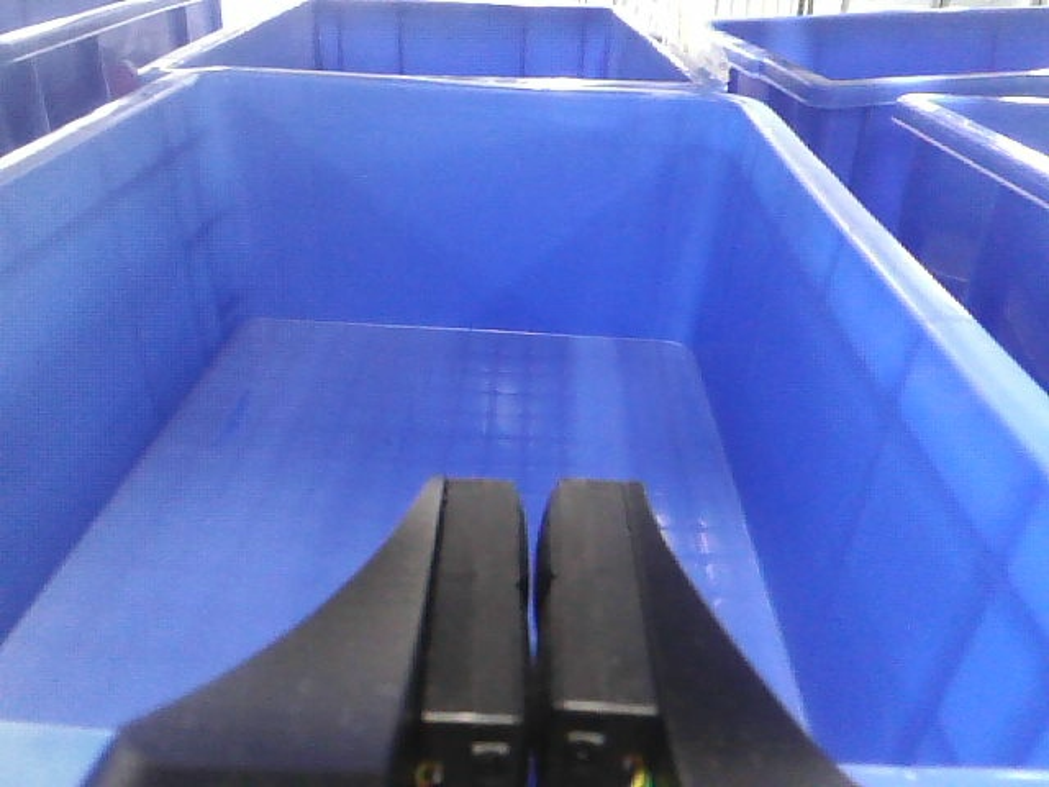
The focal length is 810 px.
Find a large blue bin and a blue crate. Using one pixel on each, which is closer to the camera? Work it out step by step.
Large blue bin: pixel (223, 425), depth: about 42.8 cm
Blue crate: pixel (363, 36), depth: about 90.9 cm
Depths: 42.8 < 90.9
Answer: large blue bin
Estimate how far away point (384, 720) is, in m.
0.063
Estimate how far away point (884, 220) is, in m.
0.531
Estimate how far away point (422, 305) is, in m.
0.519
